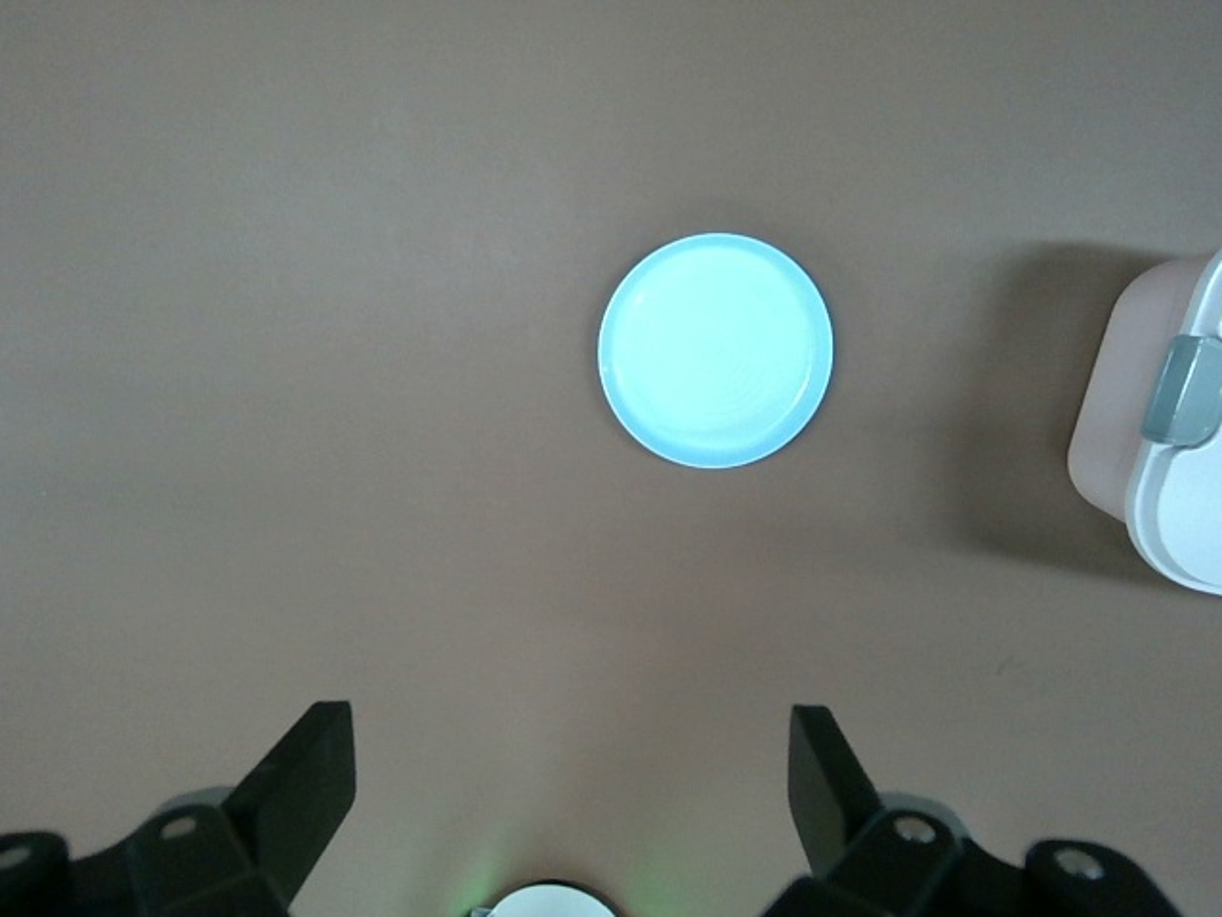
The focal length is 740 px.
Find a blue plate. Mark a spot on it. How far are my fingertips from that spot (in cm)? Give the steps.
Where the fingertips would meet: at (570, 746), depth ≈ 16.4 cm
Blue plate: at (715, 339), depth ≈ 59.6 cm
Ahead = object depth − fingertip depth = 59.6 − 16.4 = 43.2 cm
Right of the fingertips ≈ 8.9 cm
Down from the fingertips ≈ -16.5 cm
Total distance = √(ahead² + right² + down²) = √(43.2² + 8.9² + (-16.5)²) = 47.1 cm
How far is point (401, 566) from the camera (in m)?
0.666
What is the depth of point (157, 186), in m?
0.614
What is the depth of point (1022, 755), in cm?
65.5
